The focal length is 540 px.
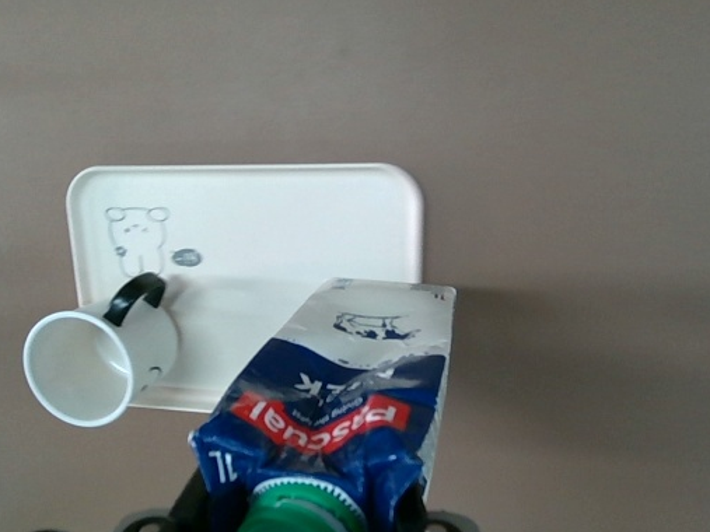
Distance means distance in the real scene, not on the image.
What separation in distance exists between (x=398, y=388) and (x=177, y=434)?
0.404m

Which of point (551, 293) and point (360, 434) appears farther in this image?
point (551, 293)

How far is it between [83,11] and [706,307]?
0.554 m

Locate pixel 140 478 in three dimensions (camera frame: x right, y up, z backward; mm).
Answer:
(-214, -212, -527)

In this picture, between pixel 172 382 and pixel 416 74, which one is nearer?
pixel 416 74

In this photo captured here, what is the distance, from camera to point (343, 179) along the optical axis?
1.443 feet

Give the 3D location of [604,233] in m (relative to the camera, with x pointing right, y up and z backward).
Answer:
(0.191, 0.025, -0.418)

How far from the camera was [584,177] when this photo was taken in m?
0.413

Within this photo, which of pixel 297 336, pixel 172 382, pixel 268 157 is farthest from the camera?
pixel 172 382

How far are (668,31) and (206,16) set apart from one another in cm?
34.5

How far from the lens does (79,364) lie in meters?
0.462

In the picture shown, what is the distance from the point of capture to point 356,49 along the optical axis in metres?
0.424

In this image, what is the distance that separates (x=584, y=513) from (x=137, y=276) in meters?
0.428

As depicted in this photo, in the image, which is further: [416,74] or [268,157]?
[268,157]

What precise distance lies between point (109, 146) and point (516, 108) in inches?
13.36

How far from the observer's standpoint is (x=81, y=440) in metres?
0.530

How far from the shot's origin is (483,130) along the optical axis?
41.9 cm

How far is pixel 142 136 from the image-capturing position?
1.524 ft

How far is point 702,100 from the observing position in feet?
1.286

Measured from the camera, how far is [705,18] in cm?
38.3

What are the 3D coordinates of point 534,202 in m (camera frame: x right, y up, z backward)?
(0.138, 0.049, -0.422)

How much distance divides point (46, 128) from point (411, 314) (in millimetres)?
402

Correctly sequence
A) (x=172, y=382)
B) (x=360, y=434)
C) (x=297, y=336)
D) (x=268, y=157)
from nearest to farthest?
(x=360, y=434)
(x=297, y=336)
(x=268, y=157)
(x=172, y=382)
